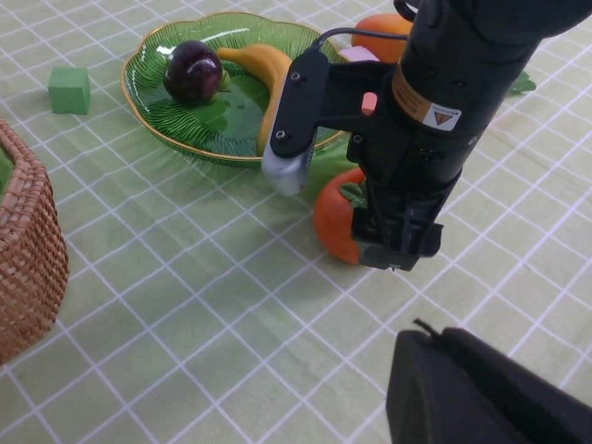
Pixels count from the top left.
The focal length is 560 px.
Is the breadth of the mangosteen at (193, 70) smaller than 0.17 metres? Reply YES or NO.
YES
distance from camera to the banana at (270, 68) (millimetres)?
591 millimetres
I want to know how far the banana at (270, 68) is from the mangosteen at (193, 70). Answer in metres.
0.082 metres
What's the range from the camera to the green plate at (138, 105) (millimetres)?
591 millimetres
